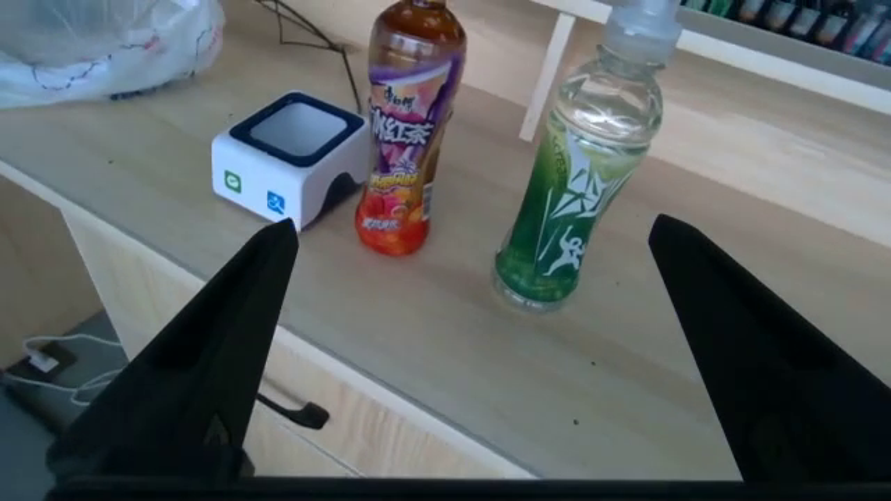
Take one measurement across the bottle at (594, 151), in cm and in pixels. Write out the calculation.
Actual size ~ 5.6 cm
Edges: (546, 126), (632, 171)
Apparent size = sqrt((632 - 546)**2 + (171 - 126)**2) = 97 px
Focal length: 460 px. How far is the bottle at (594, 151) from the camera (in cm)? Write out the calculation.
Depth = focal length * actual size / apparent size = 460 * 5.6 / 97 = 26.6 cm
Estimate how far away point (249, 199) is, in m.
0.379
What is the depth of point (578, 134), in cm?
25.4
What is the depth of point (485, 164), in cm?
52.3
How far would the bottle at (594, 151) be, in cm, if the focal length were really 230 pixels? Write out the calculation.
Depth = focal length * actual size / apparent size = 230 * 5.6 / 97 = 13.3 cm
